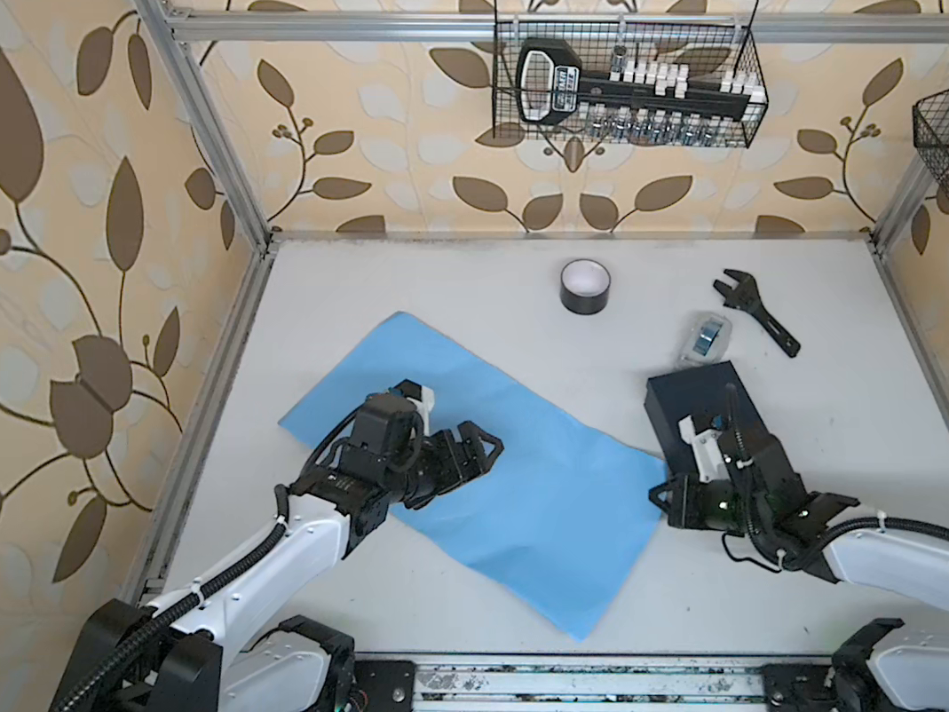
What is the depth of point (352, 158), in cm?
112.4
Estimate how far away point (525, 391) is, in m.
1.04
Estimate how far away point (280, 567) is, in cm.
52.0
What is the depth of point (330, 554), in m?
0.59
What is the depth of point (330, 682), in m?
0.65
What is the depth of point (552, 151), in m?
1.12
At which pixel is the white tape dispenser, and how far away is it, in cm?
(707, 340), 102.1 cm
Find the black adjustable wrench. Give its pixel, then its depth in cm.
(745, 295), 112.7 cm
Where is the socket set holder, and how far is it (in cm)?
(637, 101), 85.8 cm
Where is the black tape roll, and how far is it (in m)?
(584, 282), 1.145 m
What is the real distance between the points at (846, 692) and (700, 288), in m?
0.64
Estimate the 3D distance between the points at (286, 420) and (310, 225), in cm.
41.7
